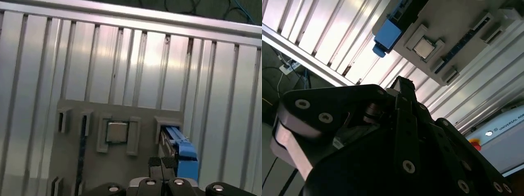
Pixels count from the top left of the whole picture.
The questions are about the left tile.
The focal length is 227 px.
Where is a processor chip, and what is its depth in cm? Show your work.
Pixel: (116, 131)
Opposite edges: (116, 143), (118, 122)
Span in pixels = √((118 - 116)² + (143 - 122)²) = 21 px
Actual span ≈ 3.4 cm
Depth = focal length × actual span / span in pixels = 227 × 3.4 / 21 = 36.8 cm
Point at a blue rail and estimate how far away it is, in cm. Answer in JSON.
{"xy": [181, 147], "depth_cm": 21.9}
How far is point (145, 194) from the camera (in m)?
0.100
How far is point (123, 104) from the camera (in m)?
0.376
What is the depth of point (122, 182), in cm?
36.4
